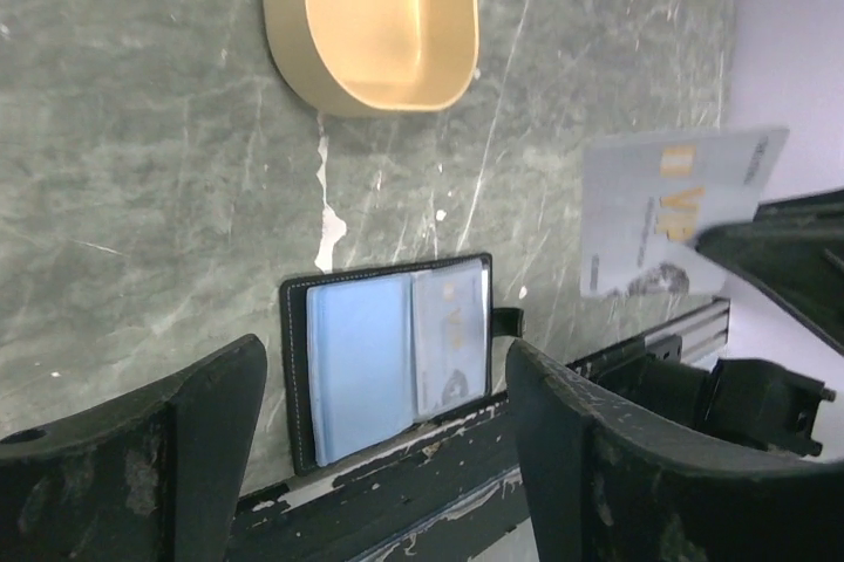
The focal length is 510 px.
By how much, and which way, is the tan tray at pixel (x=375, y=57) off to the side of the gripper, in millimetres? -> left 11
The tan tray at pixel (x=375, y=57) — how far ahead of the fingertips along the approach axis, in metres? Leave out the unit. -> 0.179
